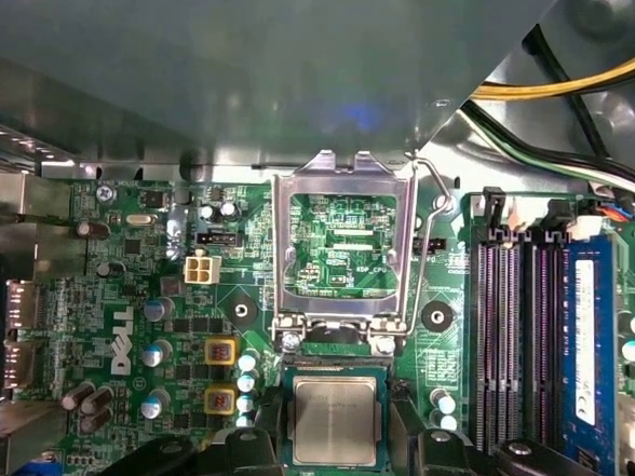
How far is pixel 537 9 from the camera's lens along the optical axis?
62 millimetres

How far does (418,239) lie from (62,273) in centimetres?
13.2

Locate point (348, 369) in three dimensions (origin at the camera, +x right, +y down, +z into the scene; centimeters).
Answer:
(1.1, 4.8, 15.5)

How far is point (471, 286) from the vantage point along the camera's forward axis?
16.5cm

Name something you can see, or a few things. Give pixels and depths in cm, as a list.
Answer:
- green motherboard (129,296): 16.6 cm
- cpu (337,421): 15.3 cm

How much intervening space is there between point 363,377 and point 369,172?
0.241ft

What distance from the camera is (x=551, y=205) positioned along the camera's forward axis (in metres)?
0.15

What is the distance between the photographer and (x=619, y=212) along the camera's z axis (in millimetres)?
153

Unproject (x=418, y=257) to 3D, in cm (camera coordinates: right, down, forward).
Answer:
(3.9, 0.7, 16.6)

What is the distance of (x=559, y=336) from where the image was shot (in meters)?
0.16

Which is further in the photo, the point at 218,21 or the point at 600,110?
the point at 600,110

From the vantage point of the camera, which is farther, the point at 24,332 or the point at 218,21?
the point at 24,332

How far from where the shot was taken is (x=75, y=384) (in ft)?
0.54

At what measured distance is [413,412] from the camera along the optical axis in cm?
13.4

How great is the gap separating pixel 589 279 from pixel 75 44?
0.519 feet

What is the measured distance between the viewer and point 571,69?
180 mm

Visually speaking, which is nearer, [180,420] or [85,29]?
[85,29]

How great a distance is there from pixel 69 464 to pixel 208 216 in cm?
11.1
